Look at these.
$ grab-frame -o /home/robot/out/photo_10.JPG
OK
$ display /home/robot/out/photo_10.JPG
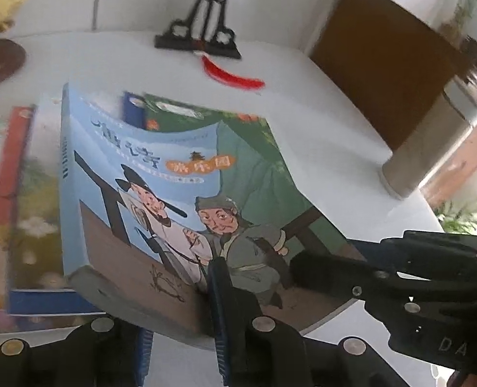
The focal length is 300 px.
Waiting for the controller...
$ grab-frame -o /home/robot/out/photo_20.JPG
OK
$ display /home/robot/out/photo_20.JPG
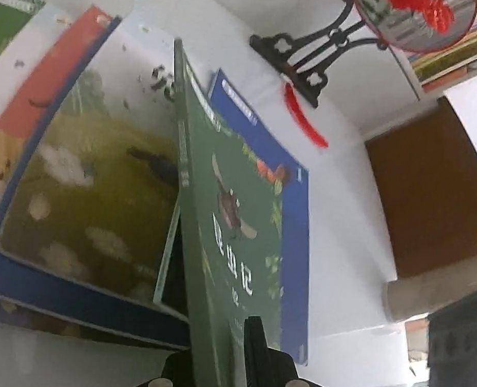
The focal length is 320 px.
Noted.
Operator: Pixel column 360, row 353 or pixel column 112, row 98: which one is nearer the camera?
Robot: pixel column 112, row 98
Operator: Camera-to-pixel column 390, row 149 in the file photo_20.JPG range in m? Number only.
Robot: 0.662
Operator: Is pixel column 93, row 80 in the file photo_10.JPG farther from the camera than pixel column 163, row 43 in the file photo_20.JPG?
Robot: yes
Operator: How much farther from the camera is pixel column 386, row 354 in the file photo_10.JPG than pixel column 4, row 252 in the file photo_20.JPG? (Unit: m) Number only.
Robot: 0.154
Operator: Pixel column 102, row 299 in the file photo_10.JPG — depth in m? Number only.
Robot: 0.069
